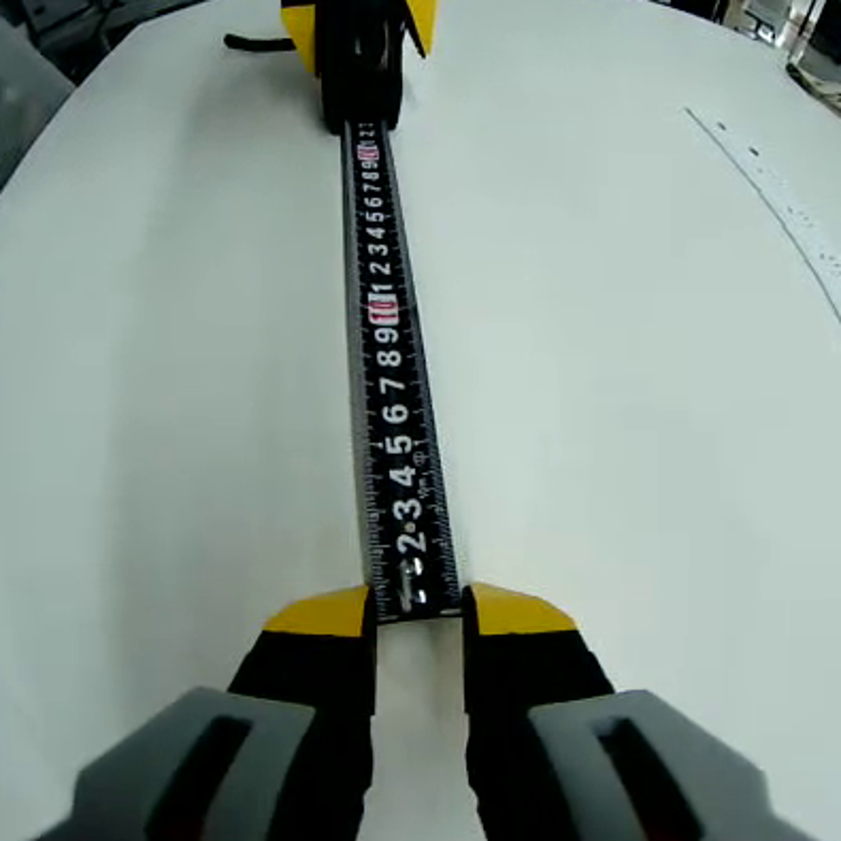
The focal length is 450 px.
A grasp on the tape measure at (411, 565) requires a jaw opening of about 1 inch.
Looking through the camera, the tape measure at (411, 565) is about 5 inches away.
